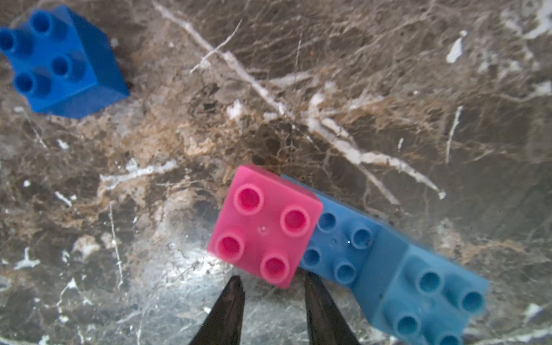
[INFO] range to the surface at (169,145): 10.4 cm.
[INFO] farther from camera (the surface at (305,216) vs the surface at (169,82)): The surface at (169,82).
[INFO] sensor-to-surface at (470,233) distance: 10.8 cm.
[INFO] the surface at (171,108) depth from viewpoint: 10.2 cm.
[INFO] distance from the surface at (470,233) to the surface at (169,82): 17.7 cm.
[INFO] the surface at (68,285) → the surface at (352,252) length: 15.6 cm.
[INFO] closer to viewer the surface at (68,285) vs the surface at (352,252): The surface at (352,252).
